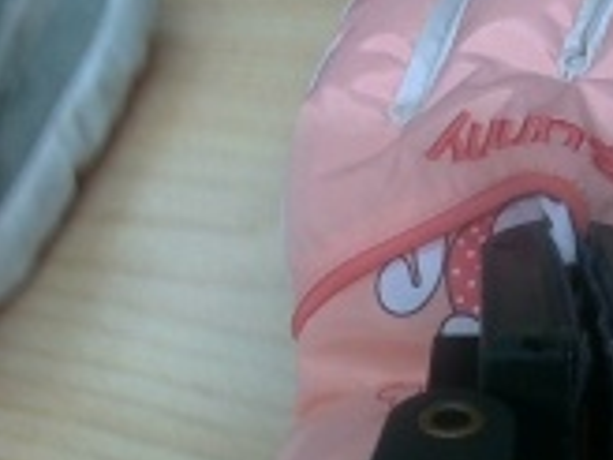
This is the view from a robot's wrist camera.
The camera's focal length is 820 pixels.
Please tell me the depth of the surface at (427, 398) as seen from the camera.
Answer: approx. 75 millimeters
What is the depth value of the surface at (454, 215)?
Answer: approx. 130 millimeters
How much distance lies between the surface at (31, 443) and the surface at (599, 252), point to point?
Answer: approx. 150 millimeters
